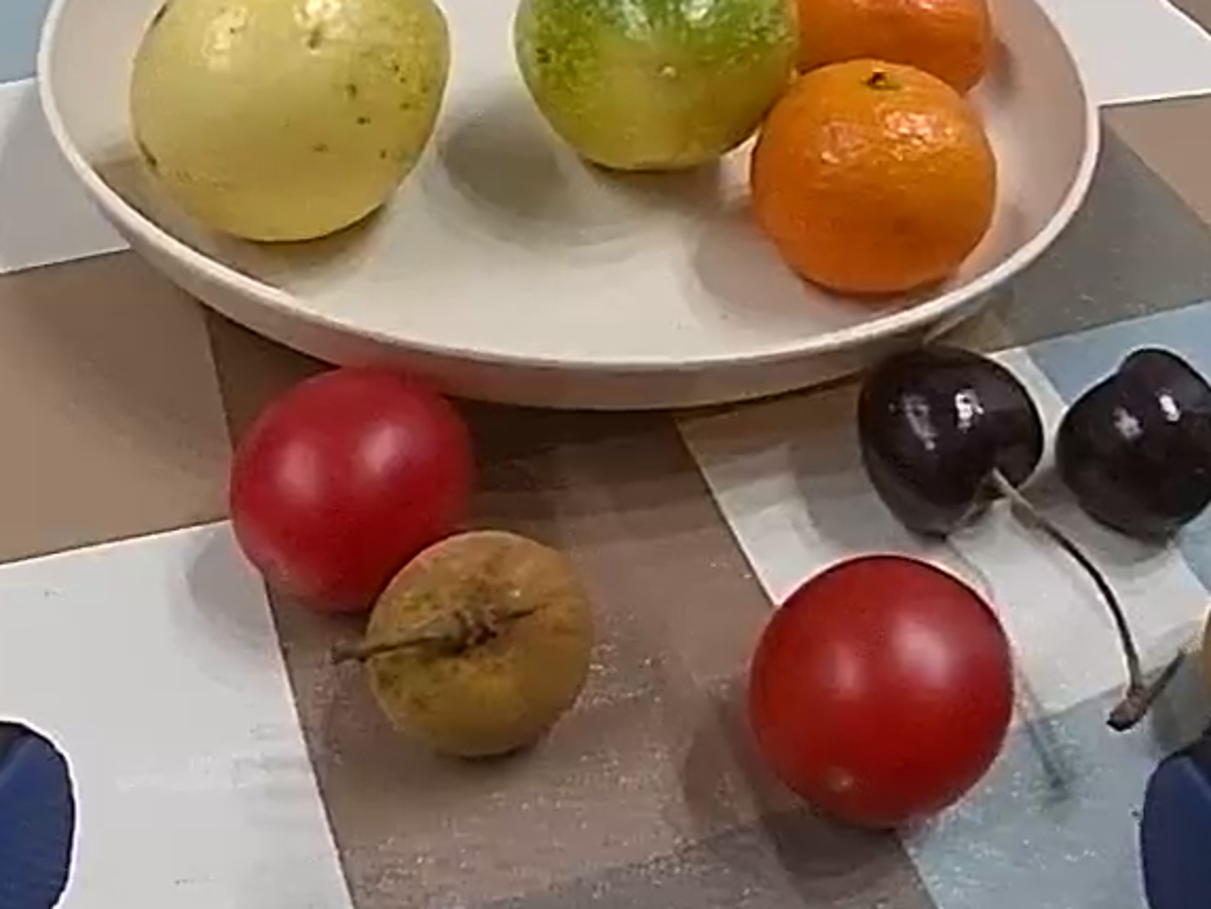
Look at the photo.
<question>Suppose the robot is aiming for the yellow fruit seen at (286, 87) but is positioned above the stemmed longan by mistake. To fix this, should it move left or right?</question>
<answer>left</answer>
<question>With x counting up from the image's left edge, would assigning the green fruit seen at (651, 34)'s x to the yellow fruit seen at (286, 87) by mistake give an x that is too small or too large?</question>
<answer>too large</answer>
